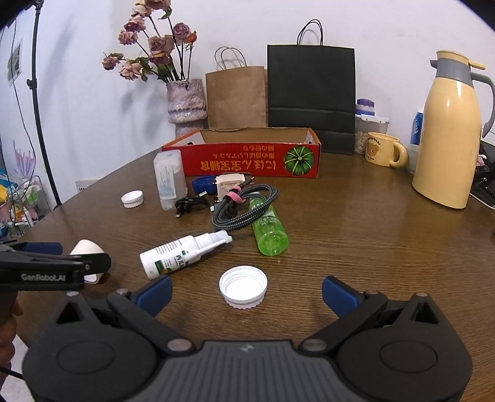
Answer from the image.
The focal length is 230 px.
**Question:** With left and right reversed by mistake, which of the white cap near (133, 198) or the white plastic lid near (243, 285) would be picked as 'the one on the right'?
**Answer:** the white cap

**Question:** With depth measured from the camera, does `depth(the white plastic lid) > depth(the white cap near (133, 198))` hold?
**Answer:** no

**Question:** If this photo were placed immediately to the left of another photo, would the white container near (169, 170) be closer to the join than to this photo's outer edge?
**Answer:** no

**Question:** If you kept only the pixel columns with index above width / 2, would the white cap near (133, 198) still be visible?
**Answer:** no

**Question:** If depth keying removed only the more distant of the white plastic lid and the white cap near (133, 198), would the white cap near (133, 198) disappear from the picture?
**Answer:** yes

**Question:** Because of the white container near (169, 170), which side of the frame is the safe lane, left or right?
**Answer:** right

